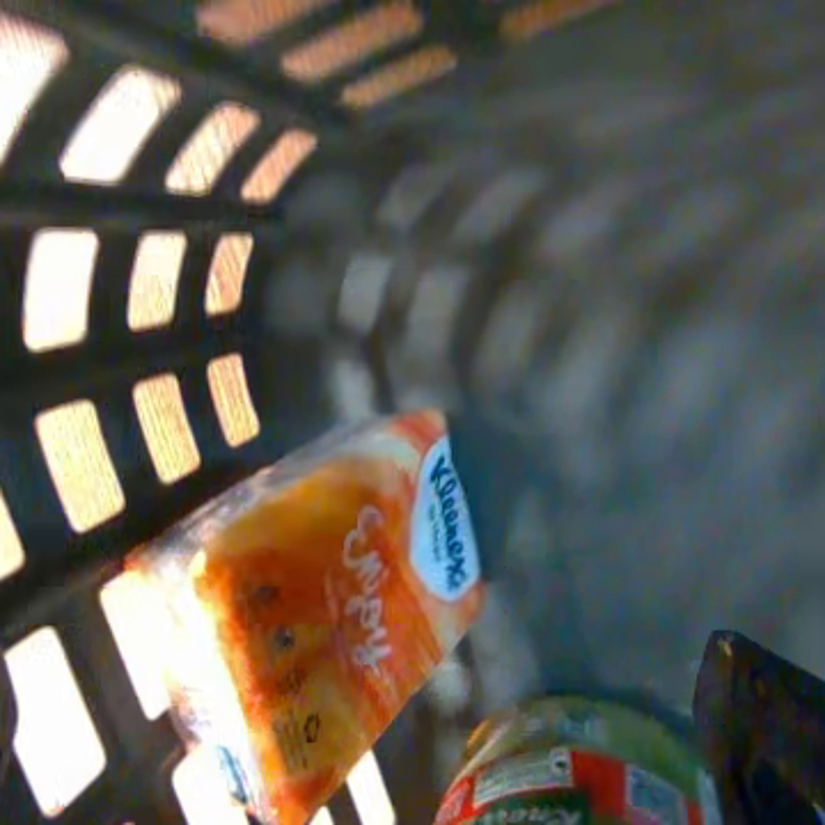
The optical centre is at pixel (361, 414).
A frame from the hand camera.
Query: Describe the orange packet's position with the gripper's fingertips as the reference point: three values x, y, z in centimetres, camera axes x right, y down, z forward.
Result: (-0.6, -0.1, 3.2)
